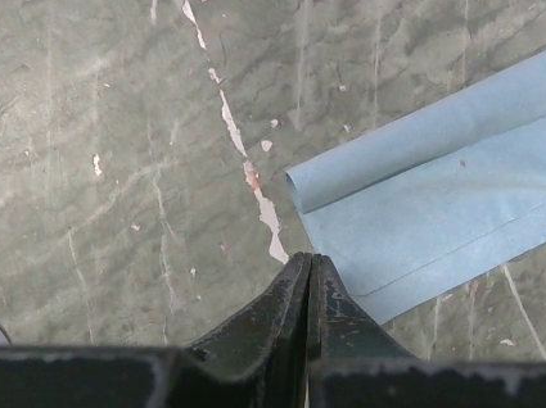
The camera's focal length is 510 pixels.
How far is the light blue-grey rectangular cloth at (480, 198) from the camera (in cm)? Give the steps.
True size: about 6.8 cm
Opposite edges: (436, 103), (508, 259)
Size in the image = sqrt((508 - 436)^2 + (259 - 103)^2) = 172 px
Distance from the camera = focal length * true size / size in the image = 510 * 6.8 / 172 = 20.2 cm
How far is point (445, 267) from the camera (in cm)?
19.4
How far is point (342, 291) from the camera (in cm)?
11.2
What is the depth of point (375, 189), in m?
0.19
